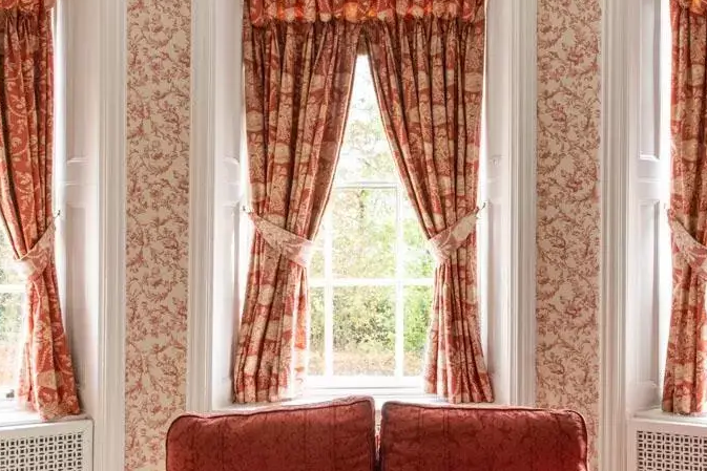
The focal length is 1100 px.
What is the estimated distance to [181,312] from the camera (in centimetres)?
498

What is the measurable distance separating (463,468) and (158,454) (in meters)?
1.79

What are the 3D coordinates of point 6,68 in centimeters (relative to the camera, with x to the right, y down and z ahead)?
(-154, -75, 492)

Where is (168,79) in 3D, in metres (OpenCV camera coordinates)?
(-0.83, -0.70, 4.93)

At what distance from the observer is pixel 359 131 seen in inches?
210

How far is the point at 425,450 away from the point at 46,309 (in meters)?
2.04

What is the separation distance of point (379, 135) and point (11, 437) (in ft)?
7.08

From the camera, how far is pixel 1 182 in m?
4.88

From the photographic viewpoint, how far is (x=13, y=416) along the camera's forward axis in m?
4.92

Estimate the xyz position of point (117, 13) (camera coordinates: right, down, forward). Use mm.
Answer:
(-1043, -986, 4851)

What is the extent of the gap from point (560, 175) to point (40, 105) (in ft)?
7.76

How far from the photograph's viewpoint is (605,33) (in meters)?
4.81

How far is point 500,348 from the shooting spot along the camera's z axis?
16.7ft

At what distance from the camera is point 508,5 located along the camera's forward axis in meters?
4.96

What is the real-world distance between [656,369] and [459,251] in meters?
1.05

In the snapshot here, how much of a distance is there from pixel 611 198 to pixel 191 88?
6.37 feet

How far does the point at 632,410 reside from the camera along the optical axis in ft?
16.1

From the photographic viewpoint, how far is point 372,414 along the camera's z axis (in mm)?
3867
